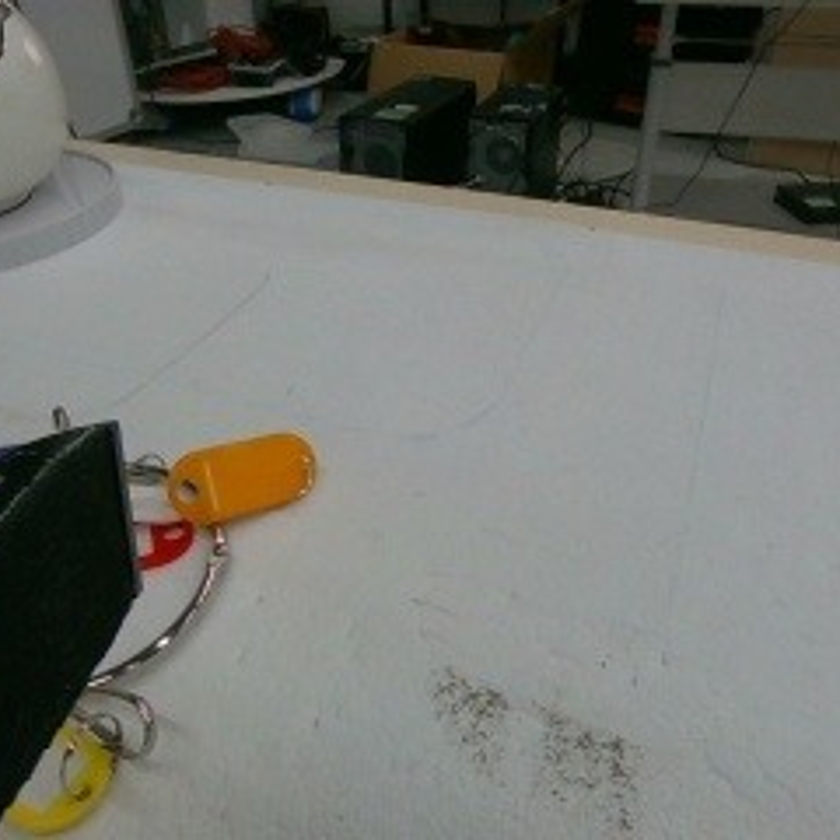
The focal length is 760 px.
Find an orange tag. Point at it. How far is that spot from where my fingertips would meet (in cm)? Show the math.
Where the fingertips would meet: pixel (473, 463), depth ≈ 11.2 cm
Orange tag: pixel (236, 481), depth ≈ 22.5 cm
Ahead = object depth - fingertip depth = 22.5 - 11.2 = 11.3 cm
Right of the fingertips ≈ -6.1 cm
Down from the fingertips ≈ 1.2 cm
Distance = √(ahead² + right² + down²) = √(11.3² + (-6.1)² + 1.2²) = 12.9 cm
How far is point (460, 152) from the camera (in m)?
1.808
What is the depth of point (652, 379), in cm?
29.0
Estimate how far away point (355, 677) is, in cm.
18.9
